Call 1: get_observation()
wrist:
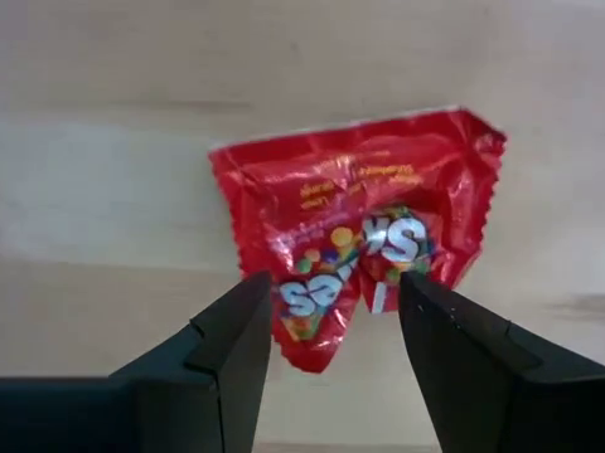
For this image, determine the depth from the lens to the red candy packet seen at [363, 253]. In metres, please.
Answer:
0.118 meters
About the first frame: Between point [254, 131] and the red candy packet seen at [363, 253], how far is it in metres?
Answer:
0.048 meters
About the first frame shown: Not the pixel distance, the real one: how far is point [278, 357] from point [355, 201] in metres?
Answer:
0.070 meters
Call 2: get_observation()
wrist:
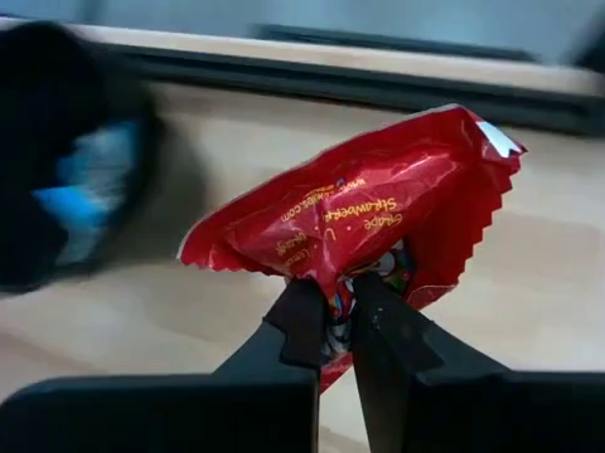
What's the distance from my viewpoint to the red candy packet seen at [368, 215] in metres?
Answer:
0.093 meters
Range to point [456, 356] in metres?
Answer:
0.063 meters
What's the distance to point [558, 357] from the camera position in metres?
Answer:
0.235 meters
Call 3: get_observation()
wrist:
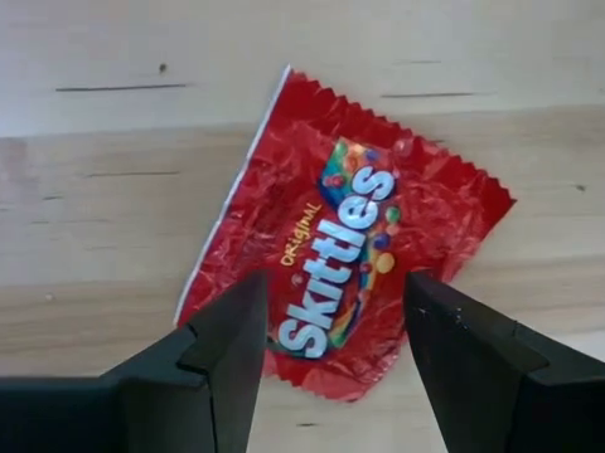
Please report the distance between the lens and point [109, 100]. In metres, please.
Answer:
0.110 meters
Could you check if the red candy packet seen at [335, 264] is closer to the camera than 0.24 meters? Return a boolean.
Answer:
true
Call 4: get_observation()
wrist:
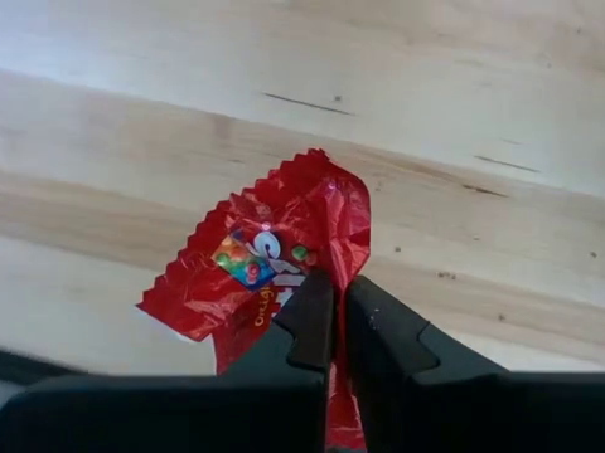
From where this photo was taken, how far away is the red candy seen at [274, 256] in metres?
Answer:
0.118 meters
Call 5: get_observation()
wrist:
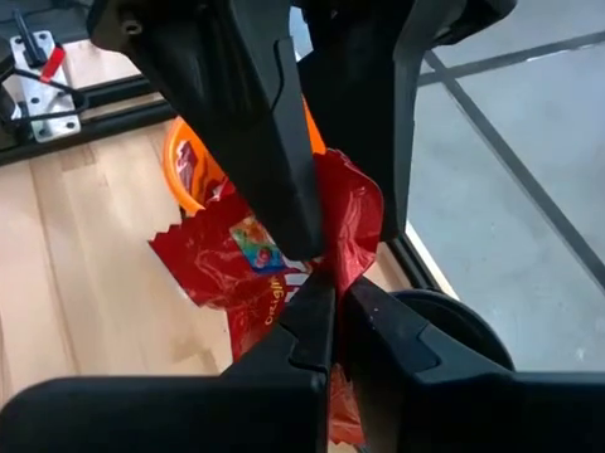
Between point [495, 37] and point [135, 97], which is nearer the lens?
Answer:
point [135, 97]
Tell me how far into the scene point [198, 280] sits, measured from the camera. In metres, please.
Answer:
0.125 meters
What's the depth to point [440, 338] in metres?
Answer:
0.069 meters
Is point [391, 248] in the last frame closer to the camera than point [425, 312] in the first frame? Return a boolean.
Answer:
false
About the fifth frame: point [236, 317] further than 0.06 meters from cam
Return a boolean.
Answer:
true
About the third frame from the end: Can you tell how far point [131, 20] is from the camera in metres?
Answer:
0.105 meters
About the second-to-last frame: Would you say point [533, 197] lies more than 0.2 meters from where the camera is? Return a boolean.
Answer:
false
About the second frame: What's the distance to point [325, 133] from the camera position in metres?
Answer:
0.286 meters
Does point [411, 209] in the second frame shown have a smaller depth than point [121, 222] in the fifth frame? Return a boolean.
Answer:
true
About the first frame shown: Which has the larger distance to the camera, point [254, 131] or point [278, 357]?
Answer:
point [278, 357]
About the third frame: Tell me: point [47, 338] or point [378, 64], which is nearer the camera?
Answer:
point [378, 64]
